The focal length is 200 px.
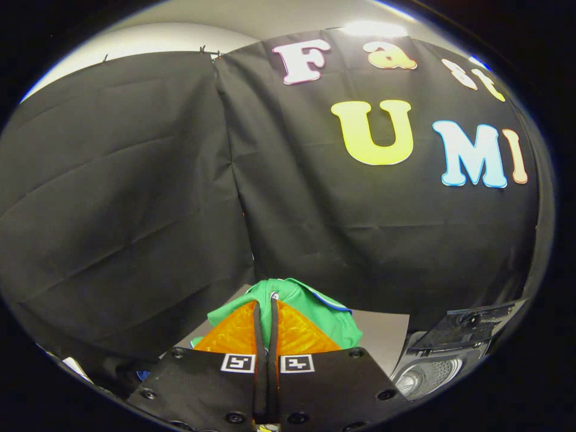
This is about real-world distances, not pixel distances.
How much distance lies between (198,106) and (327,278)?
1.13 metres

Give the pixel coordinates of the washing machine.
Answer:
(431,372)

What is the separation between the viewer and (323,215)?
862 millimetres

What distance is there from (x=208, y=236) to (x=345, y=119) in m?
0.80

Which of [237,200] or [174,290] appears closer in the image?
[174,290]

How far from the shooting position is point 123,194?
0.49 m

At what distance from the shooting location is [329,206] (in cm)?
83.5

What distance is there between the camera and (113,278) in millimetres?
454

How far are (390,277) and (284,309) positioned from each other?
890 millimetres

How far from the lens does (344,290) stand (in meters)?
0.93

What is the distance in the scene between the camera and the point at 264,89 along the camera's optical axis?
0.72m

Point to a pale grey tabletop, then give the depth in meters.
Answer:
(383,336), 0.252 meters

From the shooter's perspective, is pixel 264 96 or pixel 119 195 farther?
pixel 264 96

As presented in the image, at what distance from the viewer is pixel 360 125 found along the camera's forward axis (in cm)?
67.6

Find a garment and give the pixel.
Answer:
(326, 315)

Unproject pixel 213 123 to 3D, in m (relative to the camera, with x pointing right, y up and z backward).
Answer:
(-0.324, 0.482, -0.749)

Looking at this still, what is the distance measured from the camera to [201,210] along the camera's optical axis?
2.458 ft

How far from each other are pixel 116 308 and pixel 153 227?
0.41 metres

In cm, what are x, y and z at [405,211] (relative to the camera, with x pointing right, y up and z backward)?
(48.4, 2.6, -70.8)

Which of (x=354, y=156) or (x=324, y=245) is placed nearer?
(x=354, y=156)
